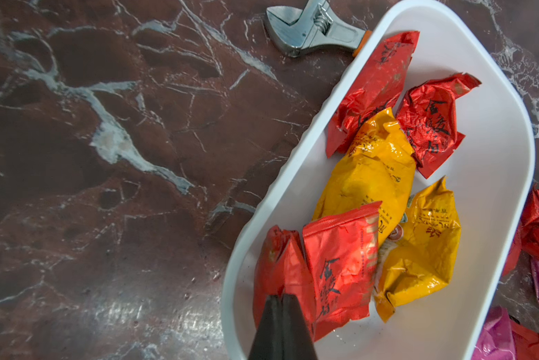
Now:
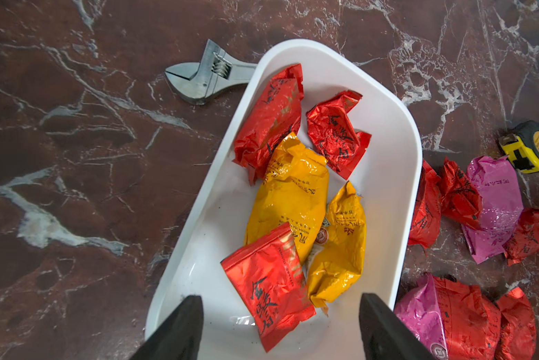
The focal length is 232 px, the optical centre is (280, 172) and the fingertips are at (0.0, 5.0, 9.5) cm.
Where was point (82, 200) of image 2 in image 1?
[158, 125]
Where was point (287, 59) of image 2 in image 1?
[407, 22]
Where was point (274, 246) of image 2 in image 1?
[357, 226]
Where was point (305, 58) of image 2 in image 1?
[426, 26]
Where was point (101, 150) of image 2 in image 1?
[186, 78]
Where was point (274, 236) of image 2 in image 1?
[361, 214]
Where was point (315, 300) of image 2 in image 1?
[389, 298]
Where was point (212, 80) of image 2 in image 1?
[311, 32]
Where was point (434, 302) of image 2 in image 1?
[509, 340]
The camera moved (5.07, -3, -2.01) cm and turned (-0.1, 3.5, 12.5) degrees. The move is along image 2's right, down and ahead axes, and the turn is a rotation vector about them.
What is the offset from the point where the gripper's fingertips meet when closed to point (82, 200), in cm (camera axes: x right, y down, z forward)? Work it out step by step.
In image 1: (158, 125)
Lens distortion: small
With the camera's turn undone = (158, 125) rotated by (0.1, -3.5, -12.5) degrees = (132, 153)
Disparity in x = 132 − 82 = 50 px
Pixels from centre = 132 − 280 = -148 px
Depth = (focal length × move right − pixels from centre × move ahead) / disparity = (232 × 5.07 − (-148) × (-2.01)) / 50 = (1176.24 − 297.48) / 50 = 878.76 / 50 = 17.6 cm
Right of the camera ≈ -15.1 cm
Down from the camera ≈ 2.0 cm
Offset = (right, down, depth) − fingertips = (-15.1, 2.0, 17.6) − (0.0, 5.0, 9.5) = (-15.1, -3.0, 8.1) cm
Would the fingertips close on that exact spot? no
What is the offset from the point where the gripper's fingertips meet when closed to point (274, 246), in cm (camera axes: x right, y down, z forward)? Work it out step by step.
In image 1: (357, 226)
Lens distortion: small
With the camera's turn undone = (357, 226) rotated by (0.1, -3.5, -12.5) degrees = (351, 208)
Disparity in x = 351 − 274 = 77 px
Pixels from centre = 351 − 280 = 71 px
Depth = (focal length × move right − pixels from centre × move ahead) / disparity = (232 × 5.07 − 71 × (-2.01)) / 77 = (1176.24 − (-142.71)) / 77 = 1318.95 / 77 = 17.1 cm
Right of the camera ≈ -0.4 cm
Down from the camera ≈ 5.1 cm
Offset = (right, down, depth) − fingertips = (-0.4, 5.1, 17.1) − (0.0, 5.0, 9.5) = (-0.4, 0.1, 7.6) cm
Would the fingertips close on that exact spot? no
